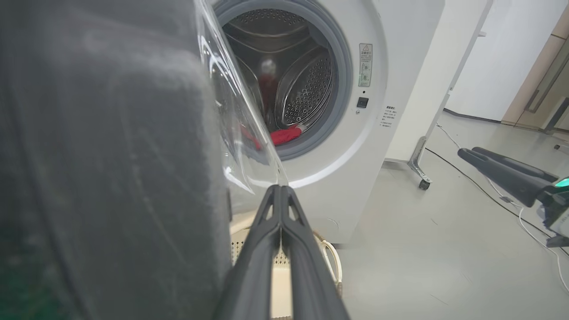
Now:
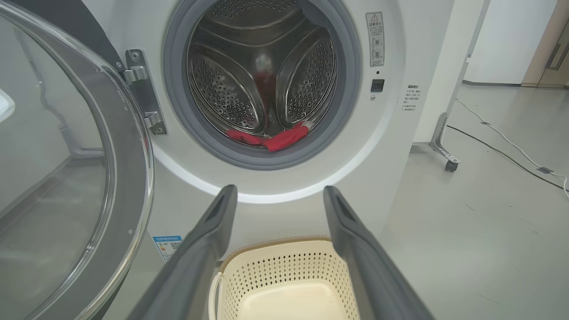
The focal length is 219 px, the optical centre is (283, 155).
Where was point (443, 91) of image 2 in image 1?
[425, 117]
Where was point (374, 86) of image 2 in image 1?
[360, 102]
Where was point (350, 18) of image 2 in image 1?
[346, 44]
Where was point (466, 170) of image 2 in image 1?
[438, 190]
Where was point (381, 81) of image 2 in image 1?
[366, 99]
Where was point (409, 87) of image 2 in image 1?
[387, 107]
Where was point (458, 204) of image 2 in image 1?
[424, 218]
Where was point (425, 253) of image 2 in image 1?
[388, 256]
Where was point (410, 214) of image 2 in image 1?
[380, 222]
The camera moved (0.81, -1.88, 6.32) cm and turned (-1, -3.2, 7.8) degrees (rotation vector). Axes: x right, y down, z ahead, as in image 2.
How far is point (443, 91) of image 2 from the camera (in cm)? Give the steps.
Same point in image 1: (425, 117)
Lens distortion: small
With the camera's turn undone = (425, 117) rotated by (1, 3.2, -7.8) degrees = (437, 91)
Disparity in x = 437 − 443 = -6 px, too small to triangulate
Depth by eye ≈ 94.8 cm
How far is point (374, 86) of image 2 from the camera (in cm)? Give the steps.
Same point in image 1: (360, 102)
Lens distortion: small
With the camera's turn undone = (360, 102) rotated by (1, 3.2, -7.8) degrees = (366, 86)
Disparity in x = 366 − 374 = -8 px, too small to triangulate
Depth by eye ≈ 36.9 cm
